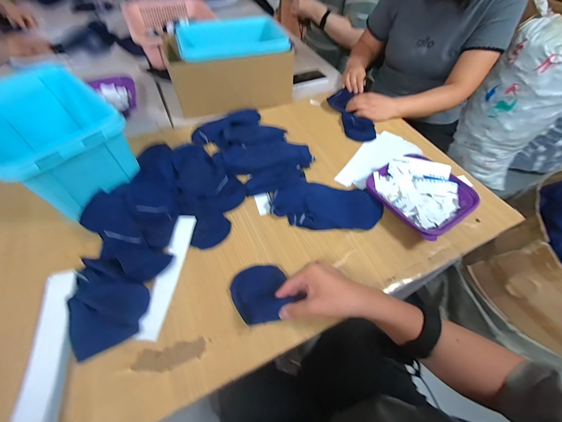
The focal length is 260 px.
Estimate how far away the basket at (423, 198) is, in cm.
54.3
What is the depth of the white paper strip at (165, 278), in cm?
43.7
